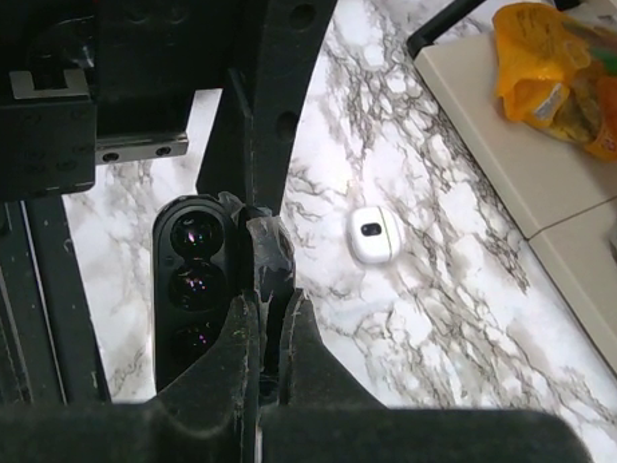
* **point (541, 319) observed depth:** 19.2 inches
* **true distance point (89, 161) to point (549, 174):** 18.5 inches
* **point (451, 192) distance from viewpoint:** 20.9 inches
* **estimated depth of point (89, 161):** 7.1 inches
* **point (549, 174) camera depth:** 20.7 inches
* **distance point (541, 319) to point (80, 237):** 16.6 inches
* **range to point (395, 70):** 23.1 inches
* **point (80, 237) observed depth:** 17.8 inches
